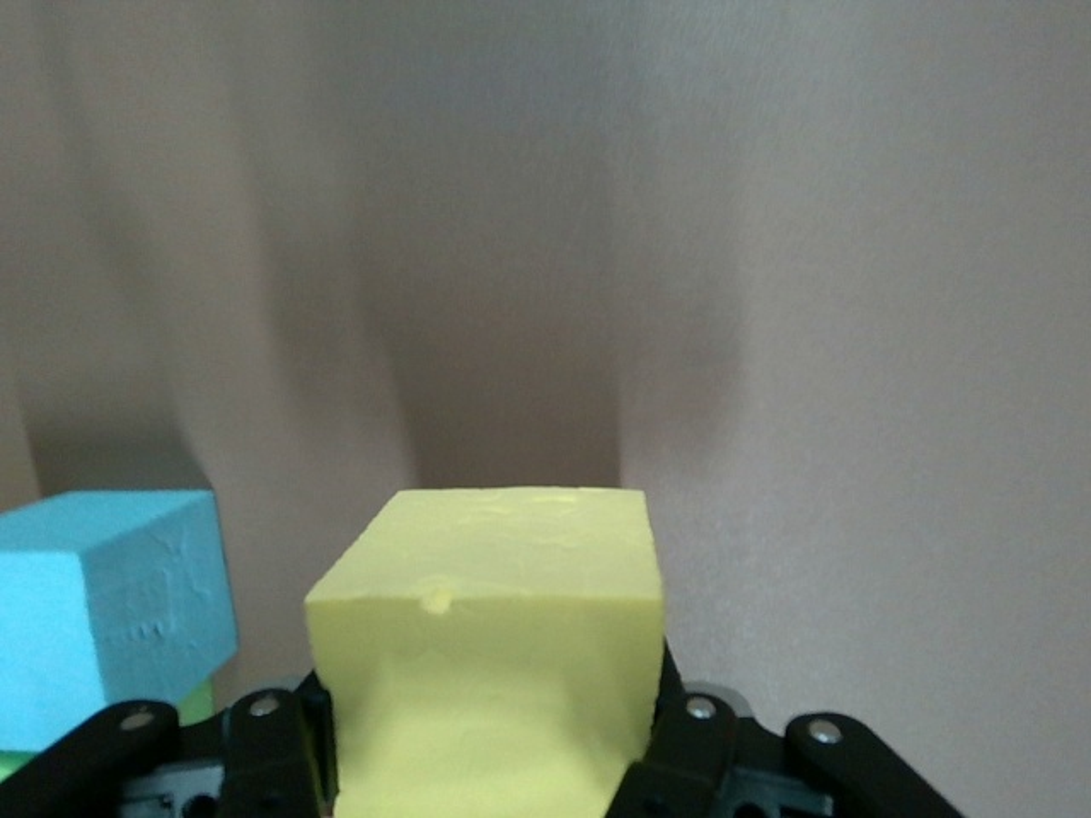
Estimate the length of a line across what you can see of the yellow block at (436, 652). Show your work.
Physical span ≈ 6.1 cm
Endpoints: (314, 652), (660, 652)
Span in pixels = 660 − 314 = 346 px
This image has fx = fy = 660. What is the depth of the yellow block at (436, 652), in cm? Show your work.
Depth = focal length × physical span ÷ span in pixels = 660 × 6.1 ÷ 346 = 11.6 cm
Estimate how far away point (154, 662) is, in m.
0.20
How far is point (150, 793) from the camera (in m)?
0.10
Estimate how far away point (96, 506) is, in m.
0.22
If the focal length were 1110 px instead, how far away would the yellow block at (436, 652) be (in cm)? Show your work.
Depth = focal length × physical span ÷ span in pixels = 1110 × 6.1 ÷ 346 = 19.6 cm
